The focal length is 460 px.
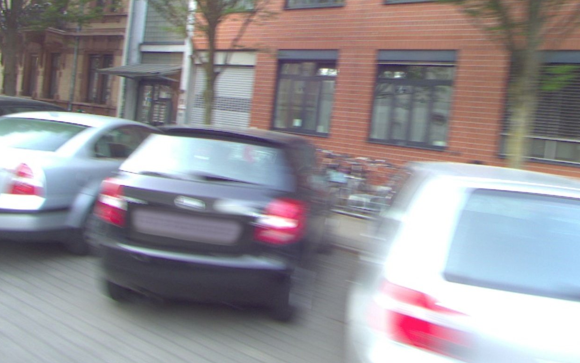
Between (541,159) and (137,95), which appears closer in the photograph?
(541,159)

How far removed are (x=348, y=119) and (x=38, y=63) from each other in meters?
17.6

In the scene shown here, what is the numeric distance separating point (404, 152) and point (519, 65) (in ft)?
16.9

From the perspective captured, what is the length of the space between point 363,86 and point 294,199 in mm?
9902

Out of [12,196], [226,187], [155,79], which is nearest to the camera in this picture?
[226,187]

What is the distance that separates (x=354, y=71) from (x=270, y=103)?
10.7 ft

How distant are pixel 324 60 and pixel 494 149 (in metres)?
5.70

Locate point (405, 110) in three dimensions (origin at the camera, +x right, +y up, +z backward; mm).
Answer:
(3832, 2249, -14981)

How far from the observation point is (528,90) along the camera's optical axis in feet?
22.8

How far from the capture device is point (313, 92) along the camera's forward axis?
17.5m

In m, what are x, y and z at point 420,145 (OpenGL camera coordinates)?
(3.46, 0.92, -11.96)

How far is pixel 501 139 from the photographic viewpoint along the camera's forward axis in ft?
34.9

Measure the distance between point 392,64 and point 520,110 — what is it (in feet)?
18.7

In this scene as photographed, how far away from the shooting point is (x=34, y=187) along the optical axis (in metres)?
4.52

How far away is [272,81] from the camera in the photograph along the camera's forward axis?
15.0m

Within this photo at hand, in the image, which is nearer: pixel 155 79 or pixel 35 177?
pixel 35 177

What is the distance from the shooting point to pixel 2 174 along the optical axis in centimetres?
446

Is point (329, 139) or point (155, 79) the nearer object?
point (329, 139)

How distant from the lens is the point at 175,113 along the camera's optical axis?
21.5 m

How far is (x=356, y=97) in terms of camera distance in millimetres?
13051

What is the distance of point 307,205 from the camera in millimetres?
3876

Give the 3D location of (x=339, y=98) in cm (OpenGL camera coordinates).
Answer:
(147, 234, -1338)

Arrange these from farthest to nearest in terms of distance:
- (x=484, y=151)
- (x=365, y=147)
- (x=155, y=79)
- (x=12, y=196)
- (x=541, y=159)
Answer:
(x=155, y=79)
(x=365, y=147)
(x=484, y=151)
(x=541, y=159)
(x=12, y=196)
